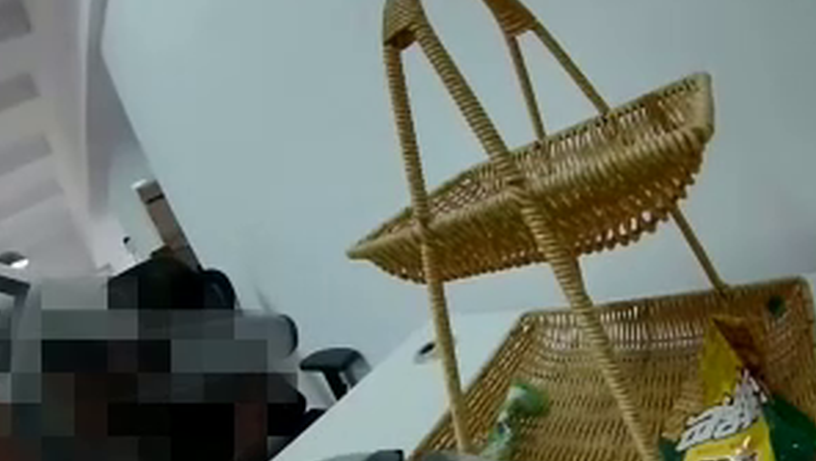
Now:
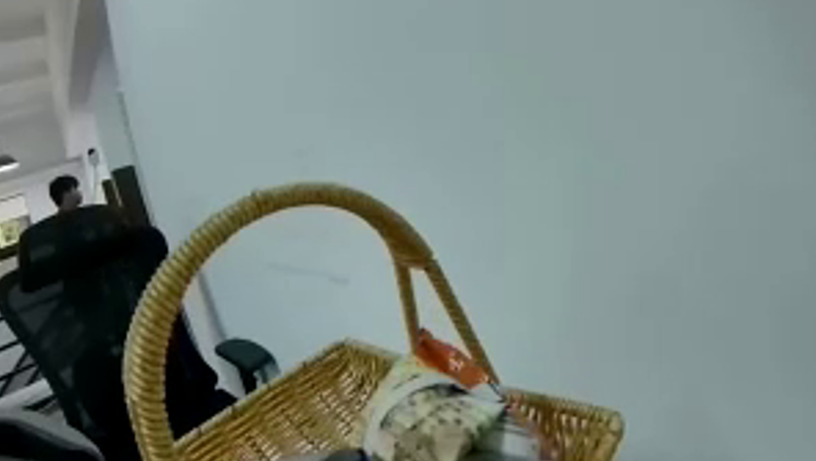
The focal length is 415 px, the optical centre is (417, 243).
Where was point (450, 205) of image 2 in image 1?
[503, 98]
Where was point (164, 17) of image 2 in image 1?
[185, 71]
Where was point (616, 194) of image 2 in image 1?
[629, 25]
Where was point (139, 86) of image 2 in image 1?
[168, 150]
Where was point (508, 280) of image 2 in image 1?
hidden
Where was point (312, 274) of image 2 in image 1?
hidden
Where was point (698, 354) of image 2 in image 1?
[740, 120]
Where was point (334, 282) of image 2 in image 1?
hidden
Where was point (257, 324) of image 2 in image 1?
[336, 325]
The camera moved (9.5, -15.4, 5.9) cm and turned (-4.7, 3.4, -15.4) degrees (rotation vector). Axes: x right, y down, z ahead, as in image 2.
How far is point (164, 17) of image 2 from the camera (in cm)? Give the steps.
Match in image 1: (185, 71)
Lens distortion: too large to triangulate
Depth ≈ 87.9 cm
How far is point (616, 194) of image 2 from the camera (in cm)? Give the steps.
Match in image 1: (629, 25)
Lens distortion: too large to triangulate
Depth ≈ 31.3 cm
